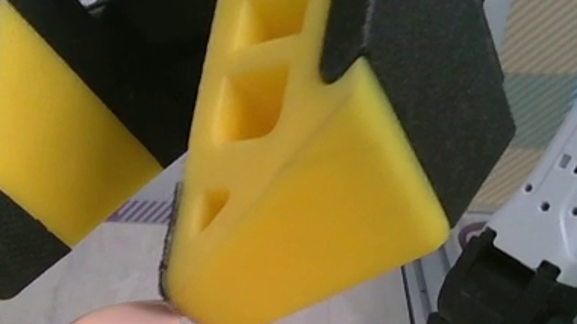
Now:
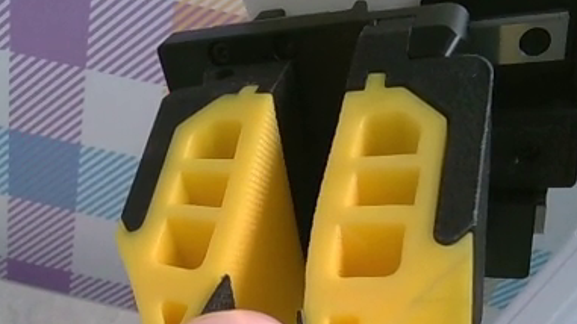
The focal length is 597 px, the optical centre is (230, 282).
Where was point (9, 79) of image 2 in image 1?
hidden
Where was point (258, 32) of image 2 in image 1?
moved
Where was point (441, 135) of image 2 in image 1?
moved
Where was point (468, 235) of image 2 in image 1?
moved
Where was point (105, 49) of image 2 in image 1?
out of view
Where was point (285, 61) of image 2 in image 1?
moved
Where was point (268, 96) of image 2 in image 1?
moved
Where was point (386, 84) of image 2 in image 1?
out of view
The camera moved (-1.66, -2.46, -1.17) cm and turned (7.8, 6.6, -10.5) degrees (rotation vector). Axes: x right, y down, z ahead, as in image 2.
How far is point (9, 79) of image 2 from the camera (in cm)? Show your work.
Same point in image 1: hidden, so can't triangulate
Estimated depth ≈ 67.5 cm
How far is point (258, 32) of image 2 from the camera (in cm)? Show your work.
Same point in image 1: it moved, so can't triangulate
Estimated depth ≈ 13.2 cm
